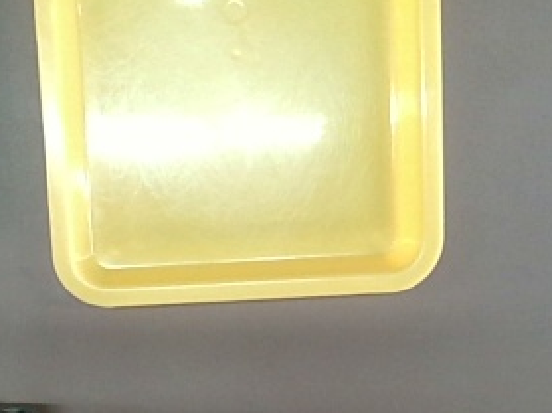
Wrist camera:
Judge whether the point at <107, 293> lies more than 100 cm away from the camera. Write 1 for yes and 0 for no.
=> 0
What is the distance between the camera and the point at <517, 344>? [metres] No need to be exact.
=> Around 0.57 m.
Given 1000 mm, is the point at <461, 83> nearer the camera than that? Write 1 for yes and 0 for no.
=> 1
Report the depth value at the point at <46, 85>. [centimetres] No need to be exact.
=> Roughly 51 cm.
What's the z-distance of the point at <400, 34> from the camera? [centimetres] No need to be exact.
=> Estimated at 55 cm.
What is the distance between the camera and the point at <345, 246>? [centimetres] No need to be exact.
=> About 55 cm from the camera.
